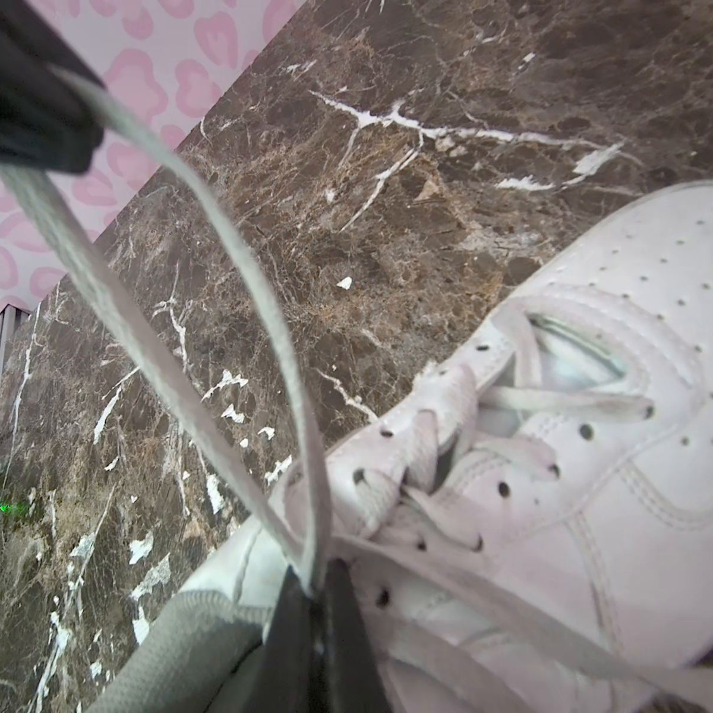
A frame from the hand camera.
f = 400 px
Input: In the image, to point at the shoe near (584,498), up or down for the end effector?
Output: up
Input: Suppose you drive the end effector forward by 0.9 in. Would you still come up short of the shoe near (584,498)? Reply YES or NO.
Output: NO
Input: Find the left/right offset of the shoe near (584,498) relative to the tips of the gripper. In inches, please. No need to be exact.
Output: right: 3 in
